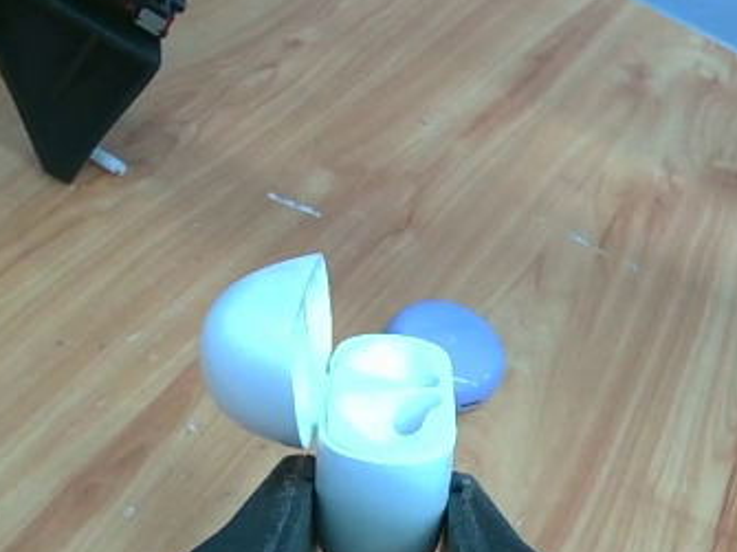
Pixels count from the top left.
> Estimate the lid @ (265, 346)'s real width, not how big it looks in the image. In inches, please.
Approximately 0.8in.
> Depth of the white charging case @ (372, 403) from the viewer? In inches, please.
Approximately 5.0in.
